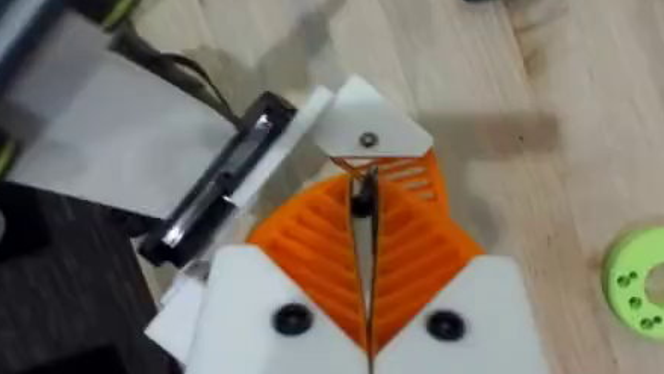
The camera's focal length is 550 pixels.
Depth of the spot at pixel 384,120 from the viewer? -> 273 mm.
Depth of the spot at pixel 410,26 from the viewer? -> 437 mm.
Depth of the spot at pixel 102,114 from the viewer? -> 201 mm.
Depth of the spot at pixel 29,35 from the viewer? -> 151 mm.
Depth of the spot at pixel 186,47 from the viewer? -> 459 mm.
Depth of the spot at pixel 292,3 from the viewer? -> 446 mm.
